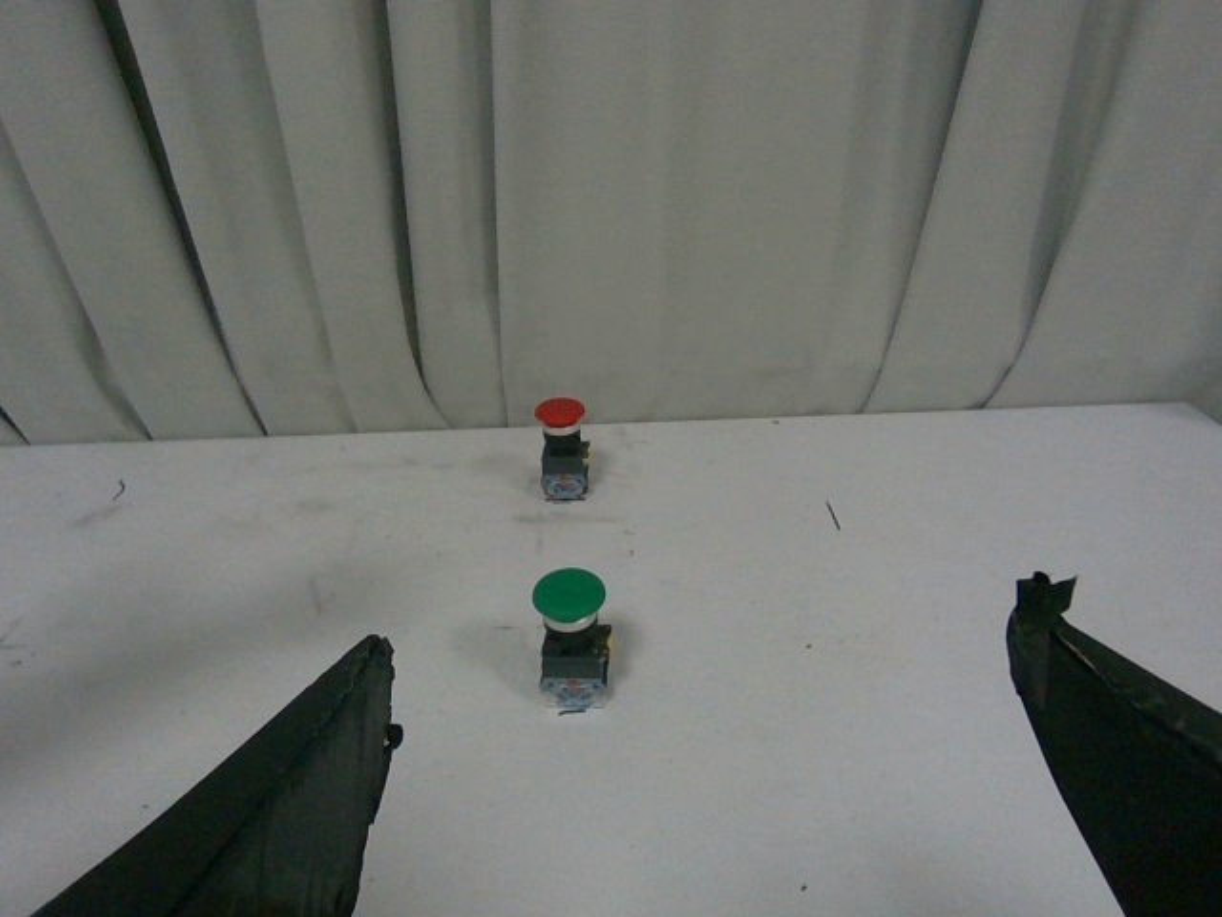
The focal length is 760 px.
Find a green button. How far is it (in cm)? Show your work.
Location: (569, 593)
Edges: (533, 595), (604, 595)
Size in the image = 604 − 533 = 71 px
Real size ≈ 3.7 cm
Distance from the camera = focal length × real size / size in the image = 760 × 3.7 / 71 = 39.6 cm
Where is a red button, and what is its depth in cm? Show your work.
Location: (558, 411)
Edges: (535, 412), (583, 412)
Size in the image = 583 − 535 = 48 px
Real size ≈ 3.6 cm
Distance from the camera = focal length × real size / size in the image = 760 × 3.6 / 48 = 57.0 cm
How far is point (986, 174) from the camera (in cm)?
57.4
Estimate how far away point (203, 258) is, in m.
0.60
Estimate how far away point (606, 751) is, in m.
0.40
